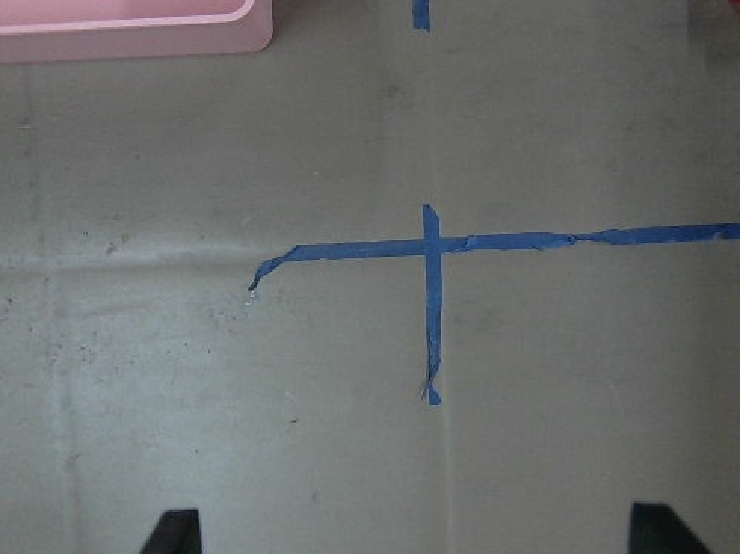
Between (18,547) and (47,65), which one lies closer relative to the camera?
(47,65)

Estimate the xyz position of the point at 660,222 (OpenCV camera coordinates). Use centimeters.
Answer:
(18.2, -3.4, 44.3)

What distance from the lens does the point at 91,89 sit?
0.445 meters

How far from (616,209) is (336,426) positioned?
22.7 centimetres

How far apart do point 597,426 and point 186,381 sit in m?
0.268

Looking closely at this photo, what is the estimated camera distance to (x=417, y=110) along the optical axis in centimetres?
44.1

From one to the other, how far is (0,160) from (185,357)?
0.175 metres

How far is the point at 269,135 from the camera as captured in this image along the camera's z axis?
0.445m

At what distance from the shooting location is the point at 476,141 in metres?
0.442

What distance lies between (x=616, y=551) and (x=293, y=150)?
1.099ft

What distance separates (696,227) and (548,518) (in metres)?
0.209

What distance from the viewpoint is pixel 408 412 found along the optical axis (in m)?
0.459

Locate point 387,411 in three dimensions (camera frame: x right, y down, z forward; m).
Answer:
(0.011, 0.088, 0.459)

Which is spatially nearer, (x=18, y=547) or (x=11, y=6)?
(x=11, y=6)

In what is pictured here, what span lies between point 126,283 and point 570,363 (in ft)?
0.957

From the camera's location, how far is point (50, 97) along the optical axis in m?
0.447

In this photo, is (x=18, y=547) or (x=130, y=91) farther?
(x=18, y=547)

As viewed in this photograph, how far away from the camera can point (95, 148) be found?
44.9 centimetres

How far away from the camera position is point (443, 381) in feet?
1.496

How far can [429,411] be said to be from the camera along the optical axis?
0.458m

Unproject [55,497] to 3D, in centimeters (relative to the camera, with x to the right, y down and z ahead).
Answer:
(-21.2, 14.9, 47.1)
